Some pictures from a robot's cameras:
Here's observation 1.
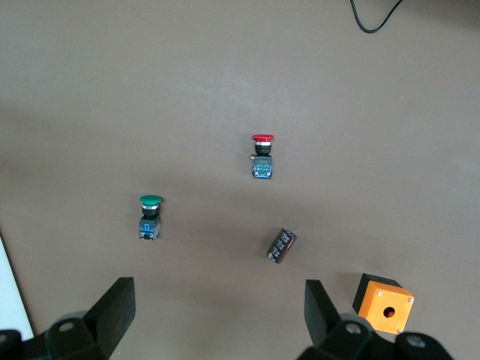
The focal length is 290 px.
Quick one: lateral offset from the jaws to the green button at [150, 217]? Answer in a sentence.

Lining my fingers up with the green button at [150, 217] takes a sideways move of 15.5 cm to the left.

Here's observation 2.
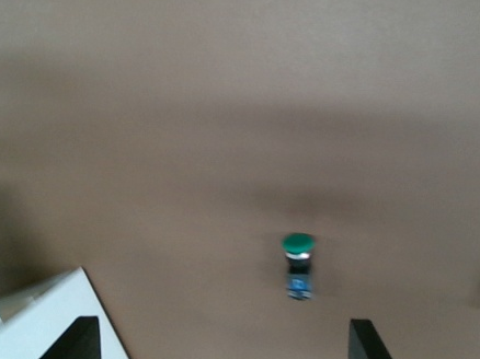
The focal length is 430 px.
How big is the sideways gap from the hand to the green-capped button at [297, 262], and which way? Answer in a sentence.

Measured left/right from the fingertips, the green-capped button at [297, 262] sits 6.3 cm to the right.

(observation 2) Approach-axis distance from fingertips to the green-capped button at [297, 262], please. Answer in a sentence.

The forward offset of the green-capped button at [297, 262] from the gripper's fingertips along the gripper's pointing direction is 34.5 cm.

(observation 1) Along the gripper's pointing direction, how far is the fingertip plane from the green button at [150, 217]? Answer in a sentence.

The approach-axis offset between the TCP and the green button at [150, 217] is 37.1 cm.

